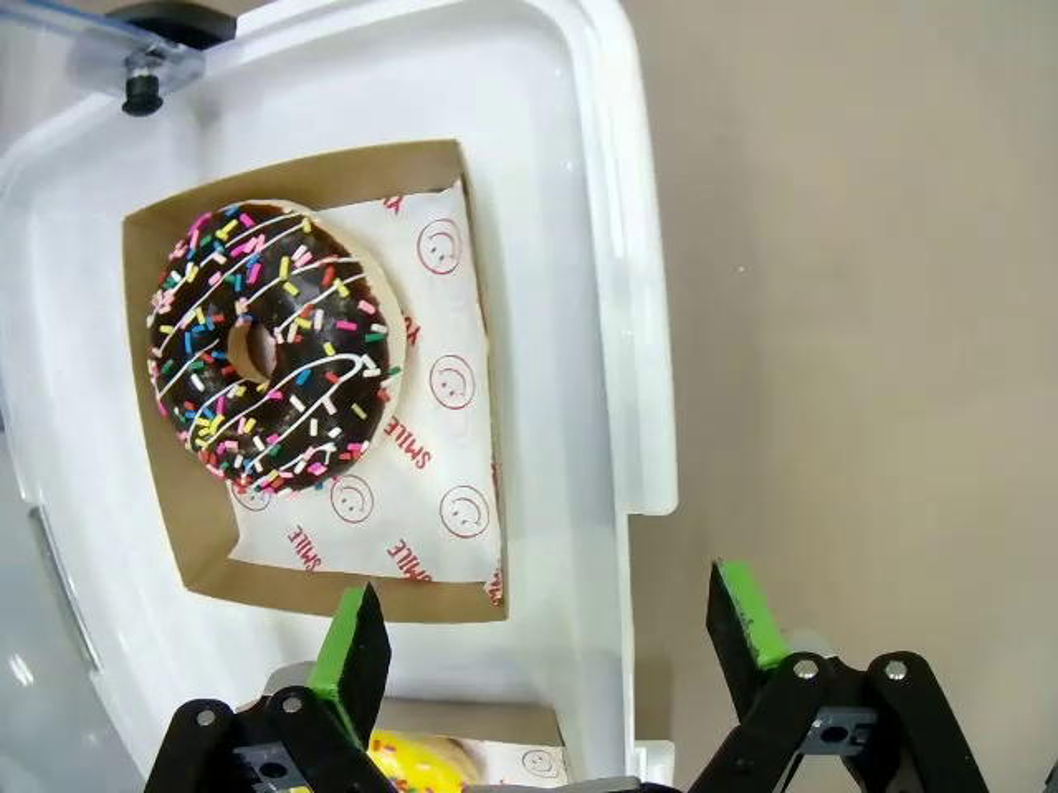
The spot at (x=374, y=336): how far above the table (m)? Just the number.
0.037
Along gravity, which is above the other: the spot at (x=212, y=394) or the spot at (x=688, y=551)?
spot at (x=212, y=394)
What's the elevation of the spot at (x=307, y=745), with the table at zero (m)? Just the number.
0.131
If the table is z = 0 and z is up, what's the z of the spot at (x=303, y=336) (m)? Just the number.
0.045
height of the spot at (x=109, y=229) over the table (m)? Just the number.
0.000
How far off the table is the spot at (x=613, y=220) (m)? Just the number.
0.025
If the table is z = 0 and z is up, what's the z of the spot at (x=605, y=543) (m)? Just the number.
0.015
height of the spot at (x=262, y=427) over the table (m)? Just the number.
0.042
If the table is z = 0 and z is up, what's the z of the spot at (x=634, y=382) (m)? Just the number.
0.025
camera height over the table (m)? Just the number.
0.192
